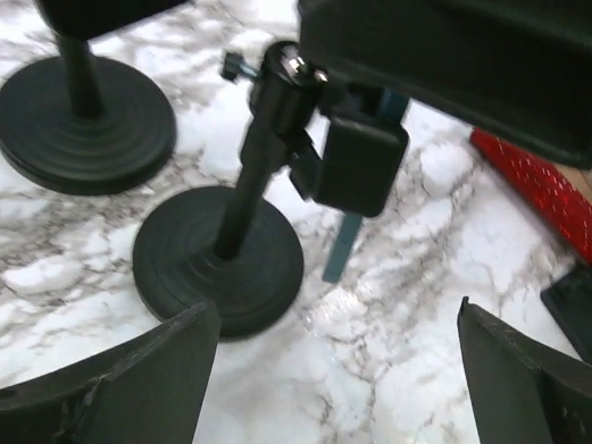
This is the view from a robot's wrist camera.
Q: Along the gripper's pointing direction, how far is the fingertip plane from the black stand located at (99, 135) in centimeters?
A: 17.5
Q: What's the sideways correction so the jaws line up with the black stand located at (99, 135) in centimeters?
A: 16.7 to the left
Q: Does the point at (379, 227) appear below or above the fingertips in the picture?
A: above
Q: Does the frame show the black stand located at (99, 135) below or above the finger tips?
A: above
